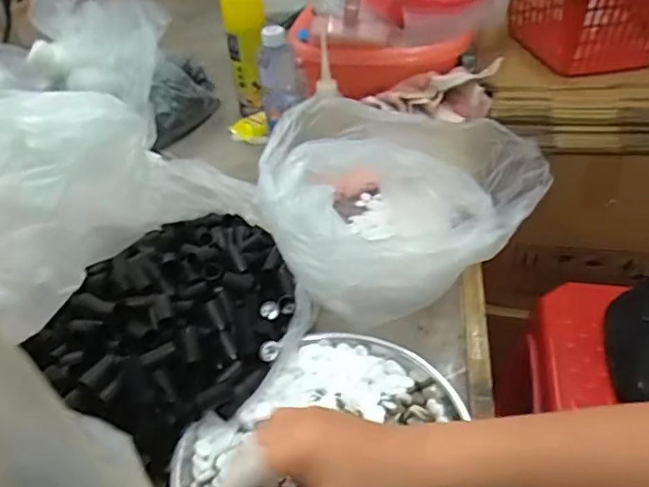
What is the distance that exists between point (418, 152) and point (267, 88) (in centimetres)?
32.8

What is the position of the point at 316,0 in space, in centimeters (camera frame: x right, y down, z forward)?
(-1.1, -34.8, 79.5)

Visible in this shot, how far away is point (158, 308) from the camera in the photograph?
0.493 meters

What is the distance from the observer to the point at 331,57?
799mm

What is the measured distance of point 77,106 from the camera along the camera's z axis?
1.217 feet

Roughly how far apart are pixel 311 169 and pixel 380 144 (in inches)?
3.12

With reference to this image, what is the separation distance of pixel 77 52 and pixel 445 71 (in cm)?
55.1

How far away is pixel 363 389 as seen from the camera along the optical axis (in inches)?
18.48

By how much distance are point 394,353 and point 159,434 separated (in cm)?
21.1

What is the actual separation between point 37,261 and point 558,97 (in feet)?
2.248

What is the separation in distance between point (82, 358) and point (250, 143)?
50.8 centimetres

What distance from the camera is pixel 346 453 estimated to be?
323mm

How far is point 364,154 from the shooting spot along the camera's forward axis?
23.53 inches

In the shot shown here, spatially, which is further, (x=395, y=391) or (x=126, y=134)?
(x=395, y=391)

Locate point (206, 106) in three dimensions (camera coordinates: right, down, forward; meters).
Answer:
(-0.200, -0.232, 0.944)

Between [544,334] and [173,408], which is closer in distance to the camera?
[173,408]

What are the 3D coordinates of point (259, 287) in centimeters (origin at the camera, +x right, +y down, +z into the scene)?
(-6.2, 4.2, 52.9)

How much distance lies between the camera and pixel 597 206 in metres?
0.824

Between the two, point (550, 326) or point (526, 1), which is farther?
point (526, 1)

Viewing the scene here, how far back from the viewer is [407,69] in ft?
2.523

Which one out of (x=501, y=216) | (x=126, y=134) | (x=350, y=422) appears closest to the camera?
(x=350, y=422)

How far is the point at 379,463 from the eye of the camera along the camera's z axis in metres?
0.323

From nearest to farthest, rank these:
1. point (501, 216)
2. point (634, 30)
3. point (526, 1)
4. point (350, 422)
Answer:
point (350, 422), point (501, 216), point (634, 30), point (526, 1)
